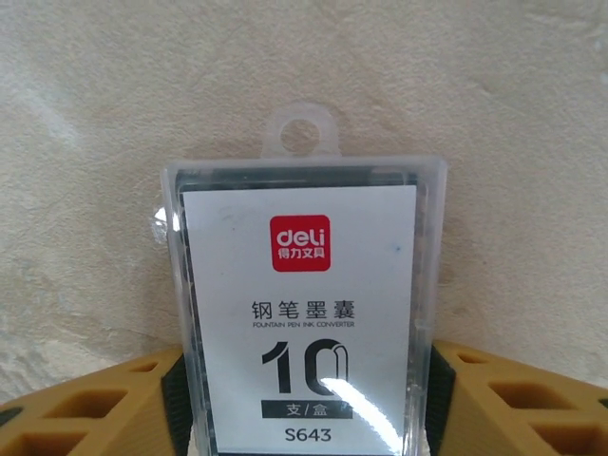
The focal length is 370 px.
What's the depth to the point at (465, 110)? 7.6cm
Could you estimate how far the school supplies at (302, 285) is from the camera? 7.6cm
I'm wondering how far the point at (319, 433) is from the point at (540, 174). 7.4cm
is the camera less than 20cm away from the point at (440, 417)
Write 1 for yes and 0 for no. 1
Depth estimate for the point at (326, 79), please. 7.6cm
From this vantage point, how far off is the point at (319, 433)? 8.4cm
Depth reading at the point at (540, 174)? 7.8cm
